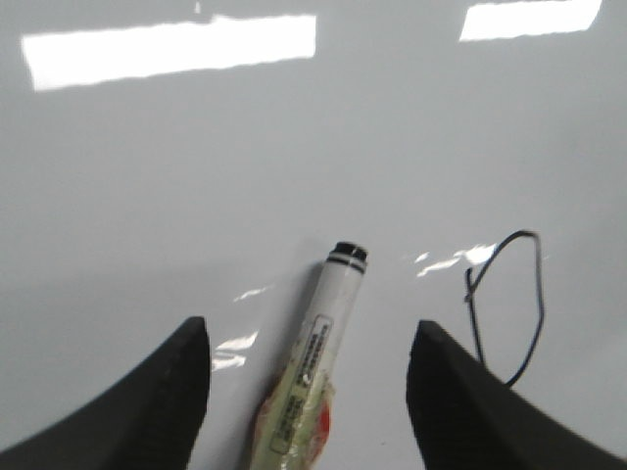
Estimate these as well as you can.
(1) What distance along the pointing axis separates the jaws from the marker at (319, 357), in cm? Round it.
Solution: about 4 cm
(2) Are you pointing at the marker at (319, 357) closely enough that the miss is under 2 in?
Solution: yep
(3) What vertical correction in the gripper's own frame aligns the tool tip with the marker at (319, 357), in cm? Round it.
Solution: down: 3 cm
